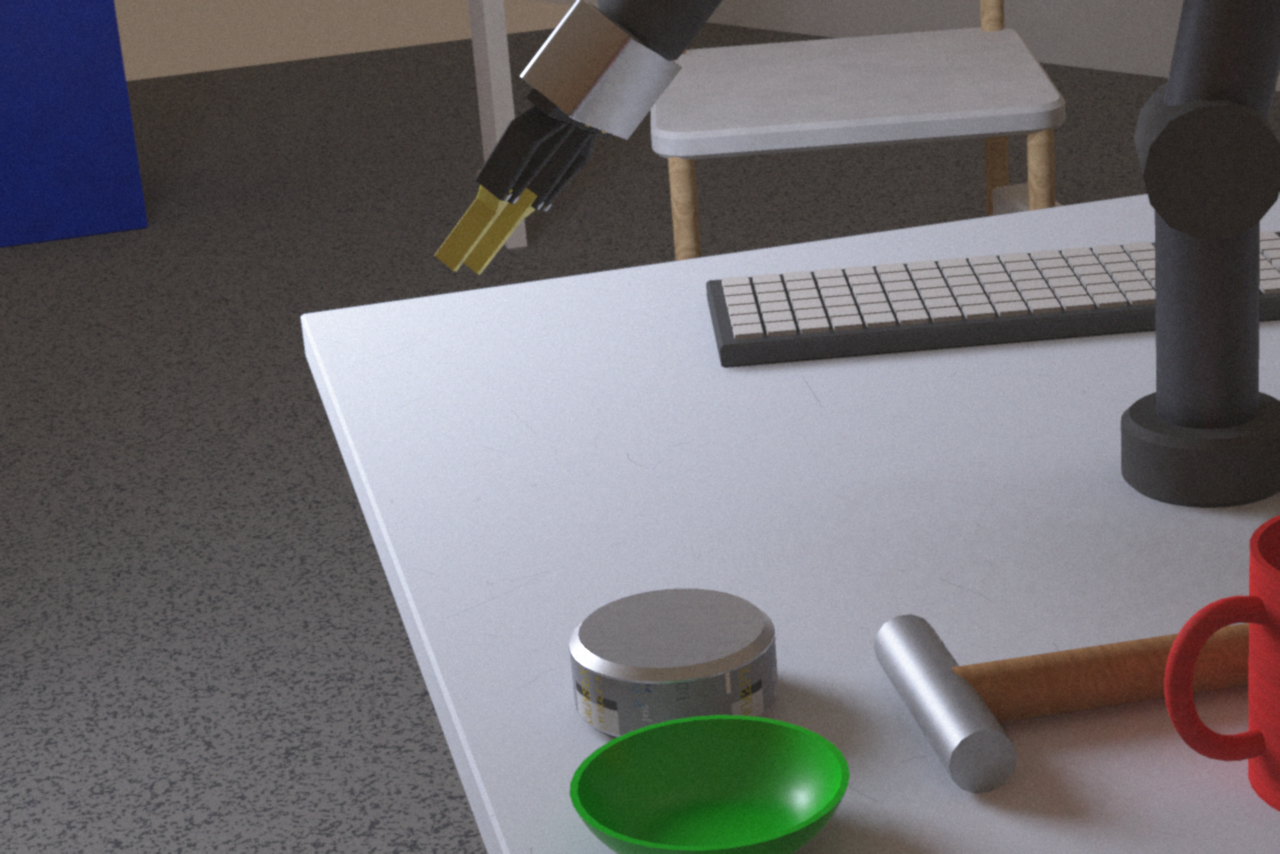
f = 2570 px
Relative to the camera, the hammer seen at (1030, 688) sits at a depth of 102 centimeters.
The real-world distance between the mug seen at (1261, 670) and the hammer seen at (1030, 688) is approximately 11 centimeters.
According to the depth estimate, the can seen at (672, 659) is 103 centimeters from the camera.
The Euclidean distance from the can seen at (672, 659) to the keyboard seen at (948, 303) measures 52 centimeters.
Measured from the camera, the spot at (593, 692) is 104 centimeters away.
